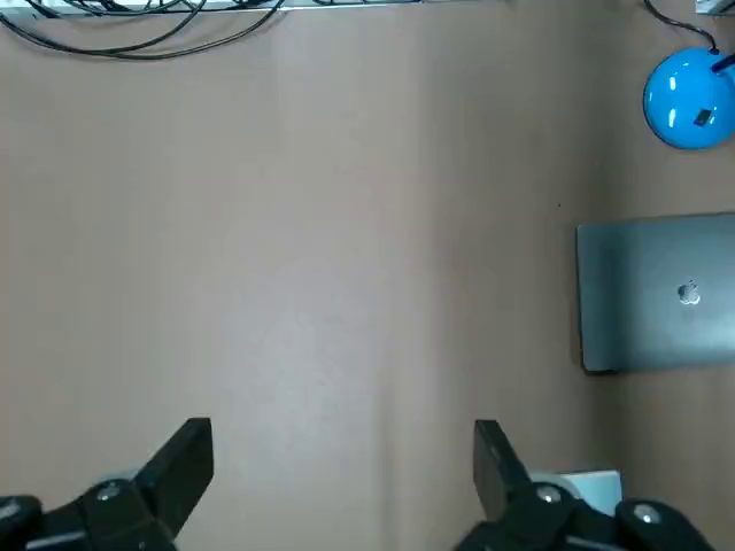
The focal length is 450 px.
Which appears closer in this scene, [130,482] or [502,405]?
[130,482]

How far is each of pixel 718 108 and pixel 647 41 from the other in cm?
13.7

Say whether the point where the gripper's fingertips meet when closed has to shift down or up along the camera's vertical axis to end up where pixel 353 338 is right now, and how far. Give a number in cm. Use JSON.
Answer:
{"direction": "down", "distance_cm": 3.1}

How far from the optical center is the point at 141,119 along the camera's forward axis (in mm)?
652

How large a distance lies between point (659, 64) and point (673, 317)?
361 mm

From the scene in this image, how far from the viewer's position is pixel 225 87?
0.649 metres

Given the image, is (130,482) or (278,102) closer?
(130,482)

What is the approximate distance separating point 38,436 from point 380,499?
517 mm

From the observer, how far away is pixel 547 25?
64.1 cm

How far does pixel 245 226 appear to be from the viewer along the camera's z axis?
0.650 metres

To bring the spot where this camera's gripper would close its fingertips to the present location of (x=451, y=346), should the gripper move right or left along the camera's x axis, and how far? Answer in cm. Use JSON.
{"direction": "right", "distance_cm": 12.8}

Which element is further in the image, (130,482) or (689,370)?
(689,370)

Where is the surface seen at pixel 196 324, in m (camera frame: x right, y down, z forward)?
(-0.253, 0.062, 0.653)

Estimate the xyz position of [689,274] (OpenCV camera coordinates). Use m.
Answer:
(0.457, -0.010, 0.631)

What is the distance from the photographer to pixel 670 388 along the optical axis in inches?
25.27

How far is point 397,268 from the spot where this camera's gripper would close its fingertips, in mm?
499

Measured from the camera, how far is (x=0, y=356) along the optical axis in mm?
658

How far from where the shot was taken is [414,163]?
64.5cm

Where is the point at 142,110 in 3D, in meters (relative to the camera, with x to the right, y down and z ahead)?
(-0.334, -0.253, 0.652)

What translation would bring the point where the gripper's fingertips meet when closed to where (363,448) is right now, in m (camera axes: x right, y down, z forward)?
(-0.001, 0.193, 0.494)

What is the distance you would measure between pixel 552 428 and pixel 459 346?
0.596 feet

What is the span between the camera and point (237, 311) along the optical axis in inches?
25.65

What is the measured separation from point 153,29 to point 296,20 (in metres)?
0.213

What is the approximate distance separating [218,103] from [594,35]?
0.555 metres

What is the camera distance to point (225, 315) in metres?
0.652
